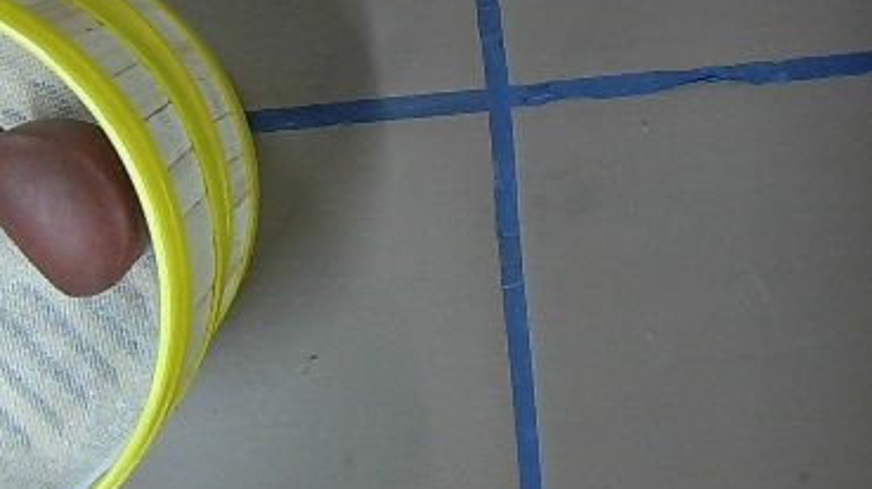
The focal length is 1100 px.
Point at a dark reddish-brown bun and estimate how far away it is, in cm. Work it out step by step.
Pixel: (62, 206)
Opposite edges: (16, 127), (120, 283)
Span in the image = sqrt((120 - 16)**2 + (283 - 127)**2) = 187 px
Actual span ~ 6.4 cm
Distance from the camera = focal length * actual span / span in the image = 1100 * 6.4 / 187 = 37.6 cm
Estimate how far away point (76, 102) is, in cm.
38.4
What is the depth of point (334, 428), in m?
0.501
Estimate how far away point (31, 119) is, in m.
0.388
